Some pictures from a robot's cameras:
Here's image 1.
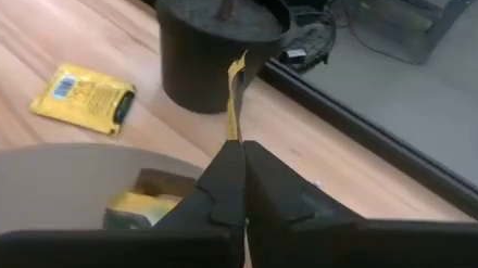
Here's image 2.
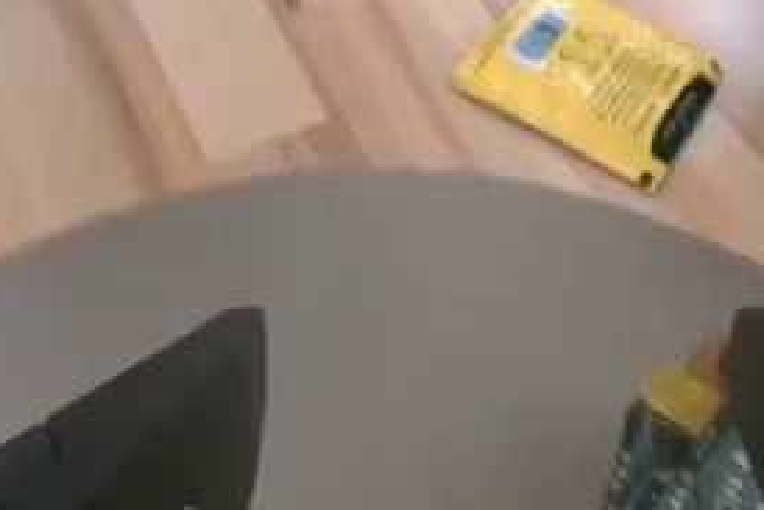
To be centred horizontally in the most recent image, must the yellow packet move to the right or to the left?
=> Left.
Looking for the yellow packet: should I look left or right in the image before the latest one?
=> Left.
